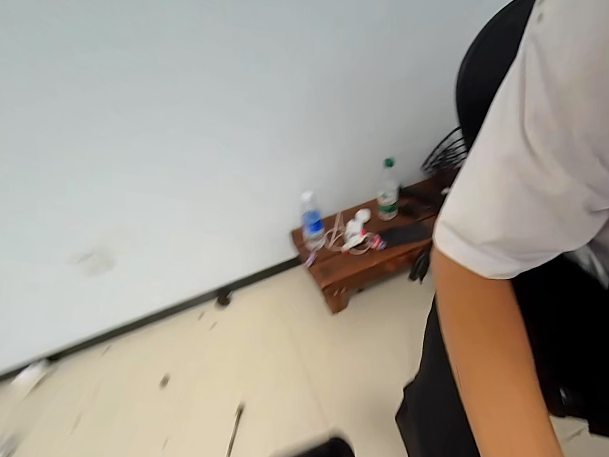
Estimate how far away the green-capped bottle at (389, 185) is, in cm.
94.4
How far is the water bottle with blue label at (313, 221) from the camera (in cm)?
90.1
